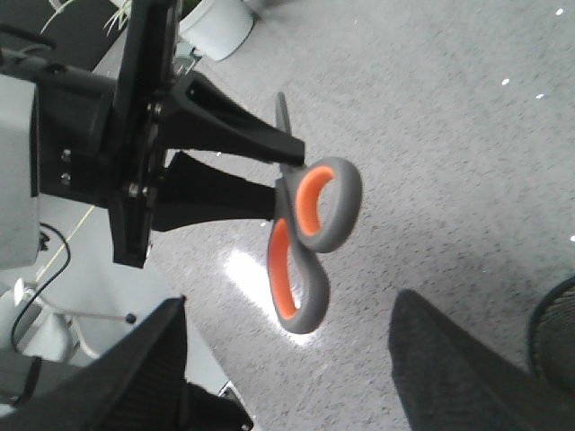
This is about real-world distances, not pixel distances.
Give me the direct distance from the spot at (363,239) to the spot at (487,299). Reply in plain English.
15 cm
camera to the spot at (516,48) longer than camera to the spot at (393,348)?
Yes.
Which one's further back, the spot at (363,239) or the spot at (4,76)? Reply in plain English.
My answer is the spot at (363,239).
